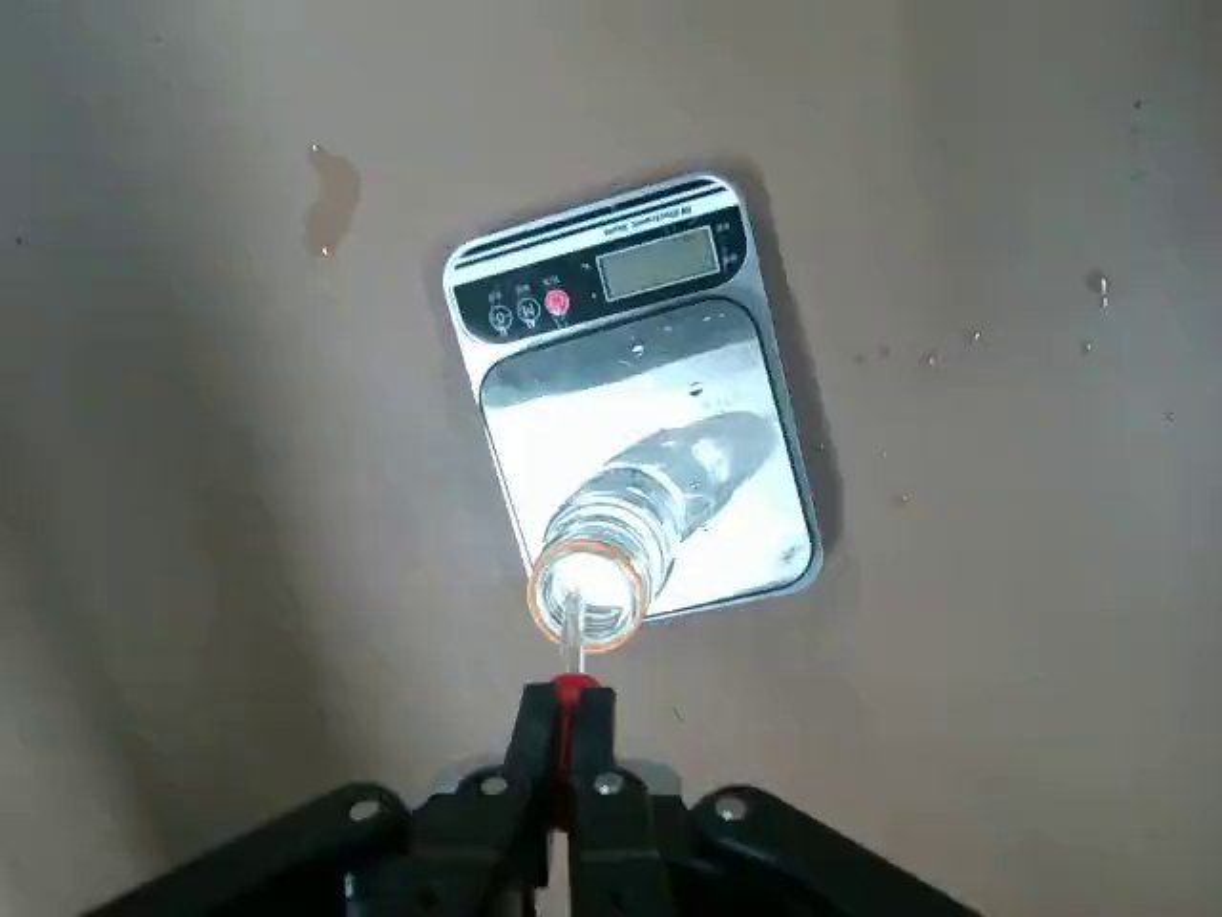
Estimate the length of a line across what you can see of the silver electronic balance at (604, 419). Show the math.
Physical size ≈ 14.1 cm
Edge pixels: (492, 450), (781, 371)
Apparent size = sqrt((781 - 492)^2 + (450 - 371)^2) = 300 px
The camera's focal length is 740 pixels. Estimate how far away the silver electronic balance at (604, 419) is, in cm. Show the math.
Depth = focal length * physical size / apparent size = 740 * 14.1 / 300 = 34.8 cm
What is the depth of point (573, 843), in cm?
9.4
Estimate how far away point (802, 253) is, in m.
0.35
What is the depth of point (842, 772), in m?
0.40
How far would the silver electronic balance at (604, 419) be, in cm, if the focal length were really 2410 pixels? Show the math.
Depth = focal length * physical size / apparent size = 2410 * 14.1 / 300 = 113.3 cm
